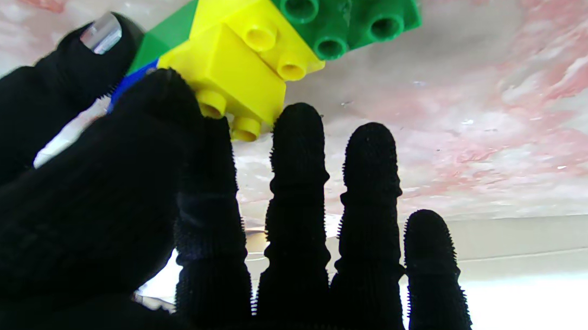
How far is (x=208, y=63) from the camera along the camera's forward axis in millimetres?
91

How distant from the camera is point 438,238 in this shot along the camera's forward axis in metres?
0.132

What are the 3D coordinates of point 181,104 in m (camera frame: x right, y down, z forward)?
(-0.029, -0.016, 0.076)

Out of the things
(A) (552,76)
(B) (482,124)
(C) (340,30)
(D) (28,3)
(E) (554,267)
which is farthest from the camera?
(E) (554,267)

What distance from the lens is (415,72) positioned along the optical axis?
5.26 inches

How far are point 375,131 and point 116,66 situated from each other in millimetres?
107

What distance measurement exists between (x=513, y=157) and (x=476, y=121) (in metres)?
0.065

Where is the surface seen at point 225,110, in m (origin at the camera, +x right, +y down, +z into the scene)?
(-0.024, -0.019, 0.105)

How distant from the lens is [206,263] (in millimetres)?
114

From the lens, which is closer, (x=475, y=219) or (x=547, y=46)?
(x=547, y=46)

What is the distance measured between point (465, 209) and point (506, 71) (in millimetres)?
251

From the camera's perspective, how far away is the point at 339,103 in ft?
0.520

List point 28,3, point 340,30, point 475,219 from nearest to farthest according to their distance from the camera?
1. point 340,30
2. point 28,3
3. point 475,219

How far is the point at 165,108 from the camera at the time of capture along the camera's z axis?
7.2 cm

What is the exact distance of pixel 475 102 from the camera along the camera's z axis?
0.150 m

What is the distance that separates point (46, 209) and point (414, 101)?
15.2 cm

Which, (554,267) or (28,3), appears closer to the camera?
(28,3)

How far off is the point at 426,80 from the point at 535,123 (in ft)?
0.252

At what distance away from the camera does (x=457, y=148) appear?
198 millimetres

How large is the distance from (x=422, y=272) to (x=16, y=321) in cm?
13.5

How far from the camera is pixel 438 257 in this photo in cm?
12.9

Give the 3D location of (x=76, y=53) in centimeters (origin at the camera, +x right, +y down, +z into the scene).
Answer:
(-8.3, -4.2, 11.0)
